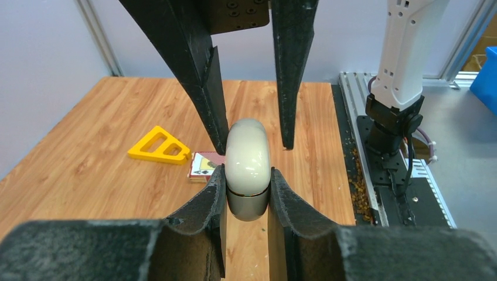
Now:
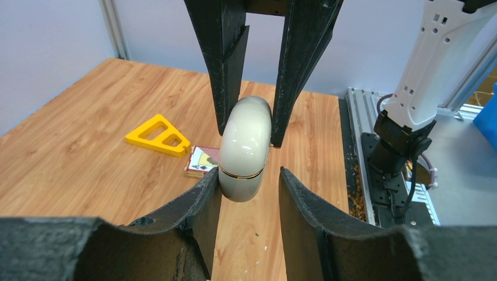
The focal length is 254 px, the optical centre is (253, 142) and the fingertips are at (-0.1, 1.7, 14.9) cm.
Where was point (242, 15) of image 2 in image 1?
[207, 38]
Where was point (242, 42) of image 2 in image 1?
[215, 63]
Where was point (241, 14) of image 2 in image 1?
[207, 38]
